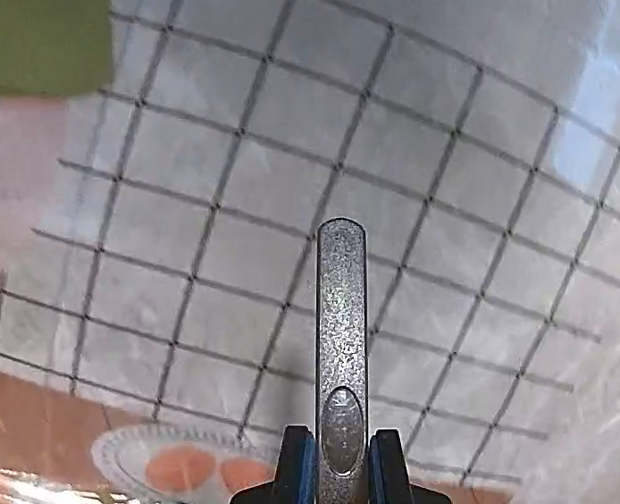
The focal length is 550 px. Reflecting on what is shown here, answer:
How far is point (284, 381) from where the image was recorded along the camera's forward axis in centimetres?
23.8

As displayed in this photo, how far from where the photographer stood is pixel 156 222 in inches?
8.42

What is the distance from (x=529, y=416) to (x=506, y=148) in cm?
13.9

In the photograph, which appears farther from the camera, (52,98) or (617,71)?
(617,71)

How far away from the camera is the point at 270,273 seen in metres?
0.225

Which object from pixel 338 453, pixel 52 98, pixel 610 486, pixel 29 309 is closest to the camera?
pixel 338 453

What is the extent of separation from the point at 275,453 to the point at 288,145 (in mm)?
142

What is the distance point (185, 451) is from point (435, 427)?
122 mm

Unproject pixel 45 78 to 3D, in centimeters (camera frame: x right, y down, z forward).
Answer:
(-10.5, -7.0, 19.3)

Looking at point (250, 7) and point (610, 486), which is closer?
point (250, 7)

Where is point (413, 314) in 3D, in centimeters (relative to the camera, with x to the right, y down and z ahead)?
(4.5, 2.7, 23.7)

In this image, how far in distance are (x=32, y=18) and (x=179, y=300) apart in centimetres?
13.3

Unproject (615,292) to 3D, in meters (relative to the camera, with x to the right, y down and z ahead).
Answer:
(0.154, 0.018, 0.248)

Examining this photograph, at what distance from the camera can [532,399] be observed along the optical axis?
258 millimetres

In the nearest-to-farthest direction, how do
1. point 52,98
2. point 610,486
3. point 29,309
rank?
point 52,98, point 29,309, point 610,486

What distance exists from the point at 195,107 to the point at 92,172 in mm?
48

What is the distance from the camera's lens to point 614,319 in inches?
9.92

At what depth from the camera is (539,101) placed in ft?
0.714

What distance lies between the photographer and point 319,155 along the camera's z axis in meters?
0.214

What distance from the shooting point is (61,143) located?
0.201 metres

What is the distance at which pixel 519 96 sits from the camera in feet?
0.710

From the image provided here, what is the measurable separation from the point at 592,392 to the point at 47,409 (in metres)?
0.279

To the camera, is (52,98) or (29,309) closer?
(52,98)
